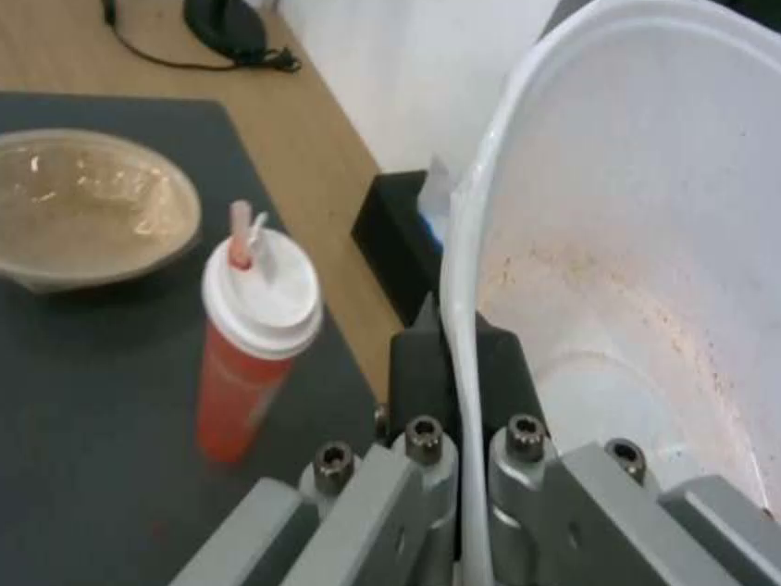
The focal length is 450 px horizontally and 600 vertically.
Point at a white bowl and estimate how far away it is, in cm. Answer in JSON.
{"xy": [69, 208], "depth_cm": 47.3}
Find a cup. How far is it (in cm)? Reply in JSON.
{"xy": [264, 305], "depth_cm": 32.3}
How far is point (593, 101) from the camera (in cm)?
16.5
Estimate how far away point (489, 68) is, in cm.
68.8
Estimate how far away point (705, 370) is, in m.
0.20
